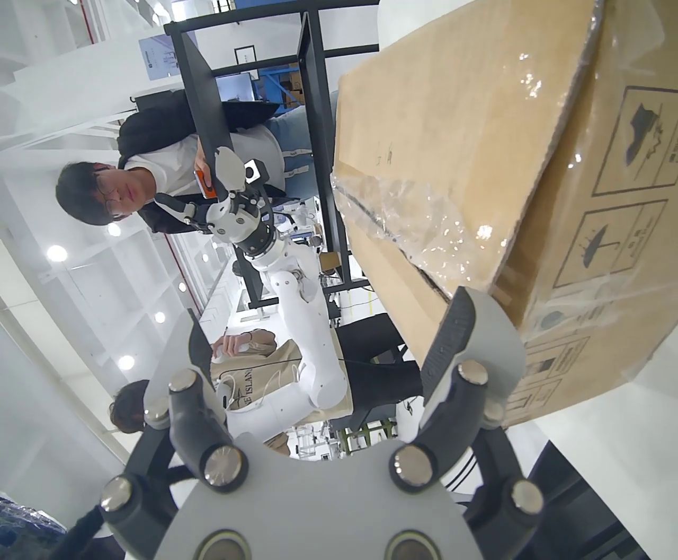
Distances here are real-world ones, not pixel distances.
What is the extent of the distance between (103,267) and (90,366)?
4.686 feet

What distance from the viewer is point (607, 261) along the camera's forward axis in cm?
9.9

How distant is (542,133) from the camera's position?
77 mm

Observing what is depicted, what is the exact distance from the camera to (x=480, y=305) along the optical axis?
0.087m

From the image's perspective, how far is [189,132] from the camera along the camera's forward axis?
816 mm

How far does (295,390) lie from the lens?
0.584m

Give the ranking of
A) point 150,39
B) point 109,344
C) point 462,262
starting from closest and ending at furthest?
point 462,262
point 150,39
point 109,344

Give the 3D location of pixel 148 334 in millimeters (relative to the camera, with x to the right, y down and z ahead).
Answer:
(-2980, 823, 4090)

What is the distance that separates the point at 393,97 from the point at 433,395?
7.39 inches

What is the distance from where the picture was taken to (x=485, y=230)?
4.23 inches

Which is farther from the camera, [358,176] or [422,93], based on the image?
[358,176]

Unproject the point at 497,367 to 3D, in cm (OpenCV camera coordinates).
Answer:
(5.1, 2.6, 7.7)

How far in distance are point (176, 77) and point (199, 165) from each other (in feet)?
10.450

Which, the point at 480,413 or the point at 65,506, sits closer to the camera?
the point at 480,413

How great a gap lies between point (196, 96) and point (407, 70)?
710mm

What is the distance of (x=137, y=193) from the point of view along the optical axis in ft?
2.505

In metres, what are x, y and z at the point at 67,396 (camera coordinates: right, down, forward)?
(-3.303, 1.392, 3.007)

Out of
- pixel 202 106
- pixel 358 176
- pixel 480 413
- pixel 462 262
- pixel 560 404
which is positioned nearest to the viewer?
pixel 480 413

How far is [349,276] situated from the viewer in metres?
0.869

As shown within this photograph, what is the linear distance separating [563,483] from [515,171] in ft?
2.849

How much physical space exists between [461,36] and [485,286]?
0.369 feet

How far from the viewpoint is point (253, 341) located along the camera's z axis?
92.5 centimetres
